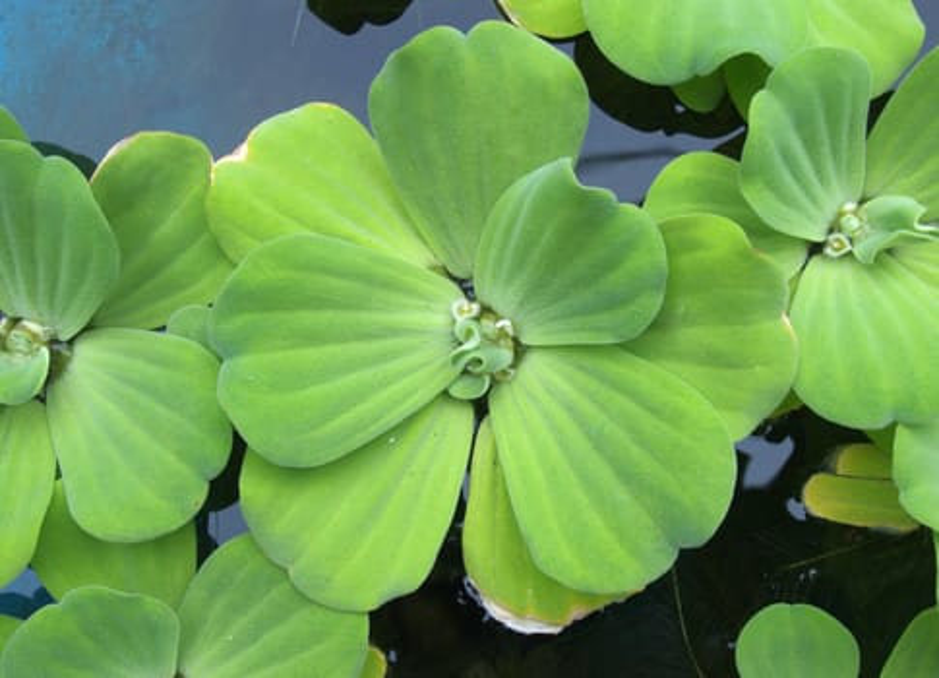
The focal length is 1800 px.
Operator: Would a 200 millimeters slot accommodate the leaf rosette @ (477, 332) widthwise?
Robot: yes
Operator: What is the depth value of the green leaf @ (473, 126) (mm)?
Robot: 420 millimeters
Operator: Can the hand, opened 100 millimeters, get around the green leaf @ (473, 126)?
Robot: yes
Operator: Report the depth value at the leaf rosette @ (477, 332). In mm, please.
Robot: 420 millimeters
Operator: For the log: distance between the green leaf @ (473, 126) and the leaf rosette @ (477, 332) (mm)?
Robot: 48 millimeters
